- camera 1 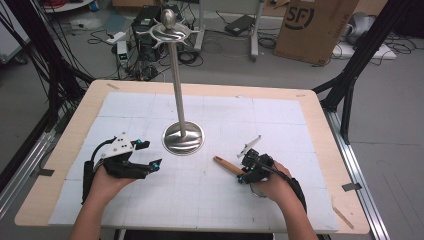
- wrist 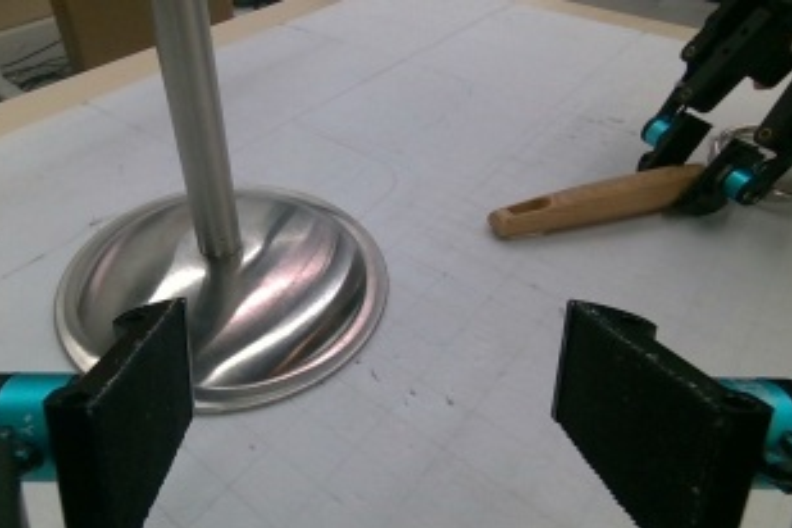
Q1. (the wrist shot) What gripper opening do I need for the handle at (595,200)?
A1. About 21 mm.

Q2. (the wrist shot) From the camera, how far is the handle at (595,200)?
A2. About 283 mm.

